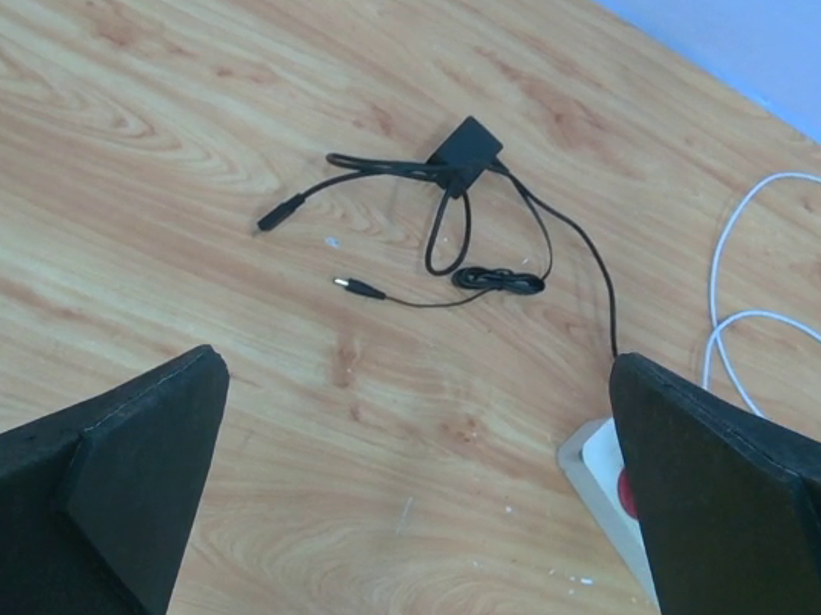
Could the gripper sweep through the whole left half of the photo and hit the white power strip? no
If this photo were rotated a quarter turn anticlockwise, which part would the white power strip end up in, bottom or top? top
